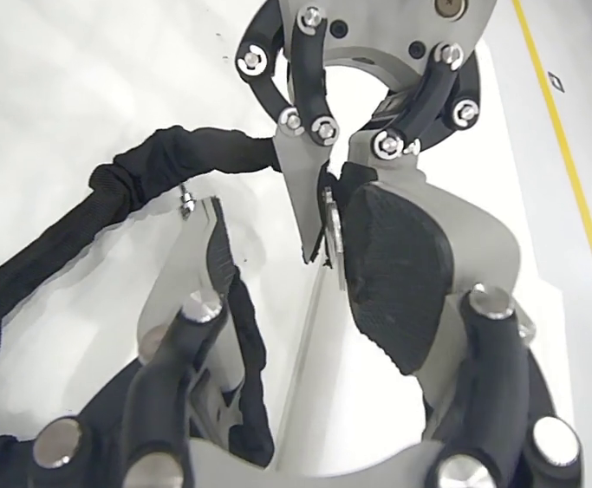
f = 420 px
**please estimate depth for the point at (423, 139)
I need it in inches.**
Roughly 5.9 in from the viewpoint.

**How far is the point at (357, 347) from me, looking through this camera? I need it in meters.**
Maybe 0.260 m.

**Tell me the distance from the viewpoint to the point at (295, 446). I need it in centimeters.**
Looks like 22.7 cm.

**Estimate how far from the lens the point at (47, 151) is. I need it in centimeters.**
Approximately 24.7 cm.

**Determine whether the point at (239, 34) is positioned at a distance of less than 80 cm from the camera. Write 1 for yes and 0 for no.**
1

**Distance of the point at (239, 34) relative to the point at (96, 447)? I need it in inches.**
Somewhere around 13.1 in.

